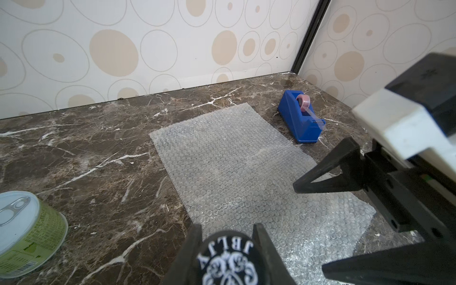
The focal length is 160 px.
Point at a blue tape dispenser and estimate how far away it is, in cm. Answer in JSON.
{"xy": [300, 121], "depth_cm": 41.8}
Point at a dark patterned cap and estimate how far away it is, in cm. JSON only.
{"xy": [228, 256], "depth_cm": 6.4}
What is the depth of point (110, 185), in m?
0.280
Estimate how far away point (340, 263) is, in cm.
12.2
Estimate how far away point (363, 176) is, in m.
0.181
